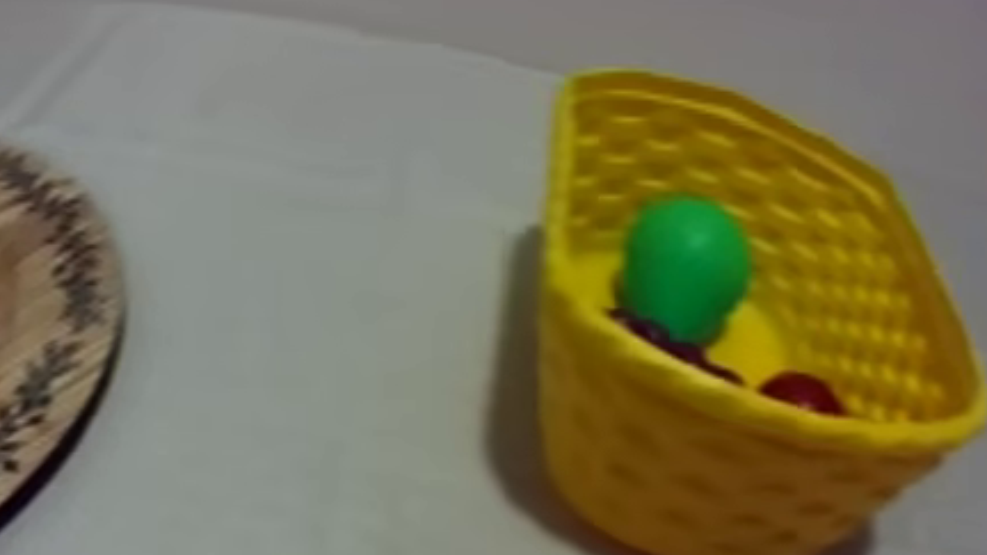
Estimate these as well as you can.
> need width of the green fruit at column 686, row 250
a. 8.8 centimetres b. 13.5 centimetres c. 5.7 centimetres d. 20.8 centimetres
c
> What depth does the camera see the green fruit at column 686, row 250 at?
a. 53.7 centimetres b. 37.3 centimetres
b
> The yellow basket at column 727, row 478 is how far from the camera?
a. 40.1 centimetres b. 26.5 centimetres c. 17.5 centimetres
b
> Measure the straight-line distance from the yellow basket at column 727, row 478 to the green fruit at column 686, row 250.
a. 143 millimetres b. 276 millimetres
a
